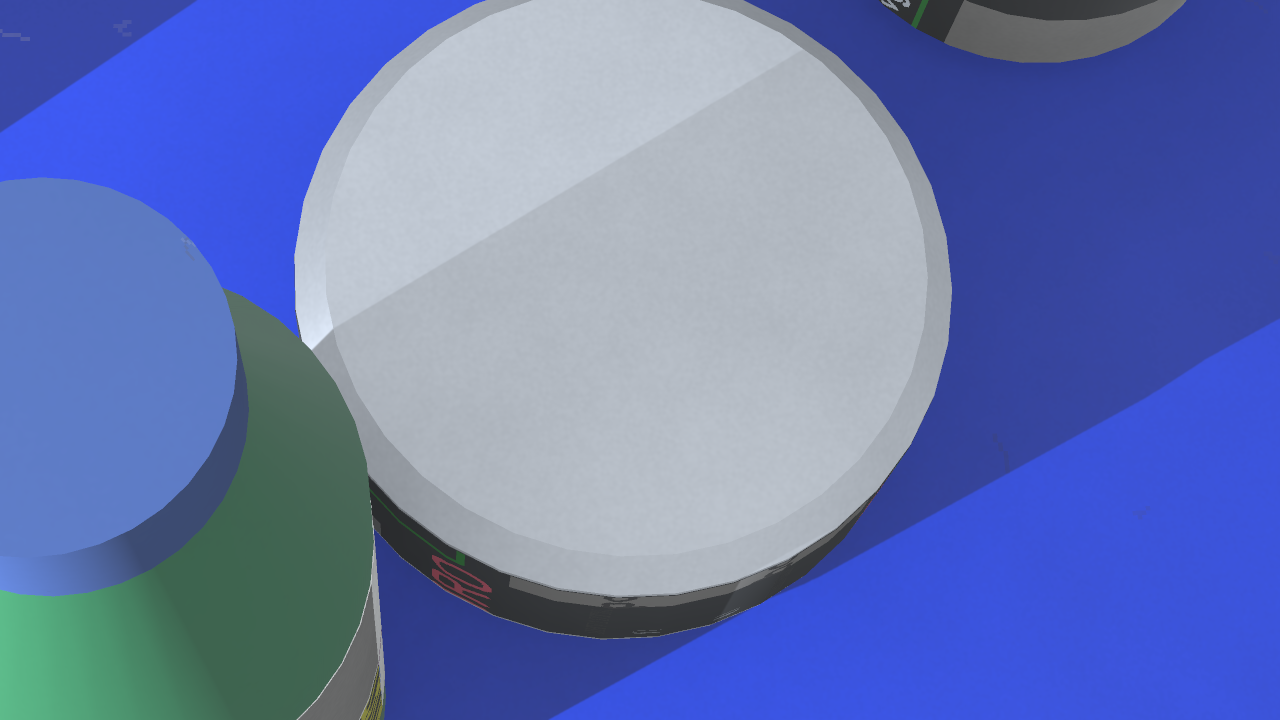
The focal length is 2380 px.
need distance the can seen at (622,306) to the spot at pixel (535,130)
approx. 0.026 meters
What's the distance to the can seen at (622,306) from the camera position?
approx. 0.301 meters
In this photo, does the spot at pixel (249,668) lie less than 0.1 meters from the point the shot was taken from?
no
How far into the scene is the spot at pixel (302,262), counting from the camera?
approx. 0.302 meters
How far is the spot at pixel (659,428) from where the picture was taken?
approx. 0.297 meters
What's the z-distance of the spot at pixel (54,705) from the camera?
approx. 0.204 meters
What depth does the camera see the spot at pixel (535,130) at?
approx. 0.308 meters
